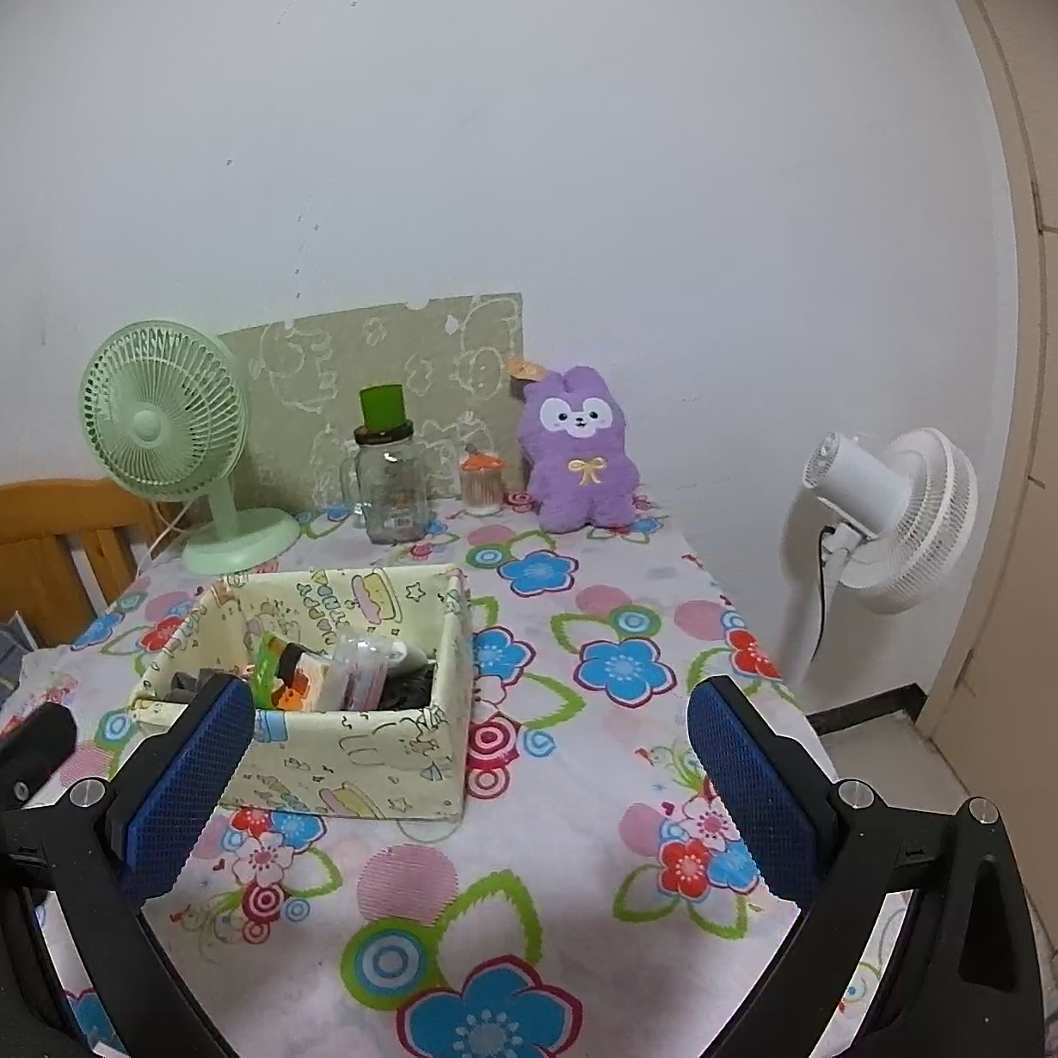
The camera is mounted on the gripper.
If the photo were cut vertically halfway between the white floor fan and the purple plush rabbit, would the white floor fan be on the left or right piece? right
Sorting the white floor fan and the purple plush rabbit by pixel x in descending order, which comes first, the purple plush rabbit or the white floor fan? the white floor fan
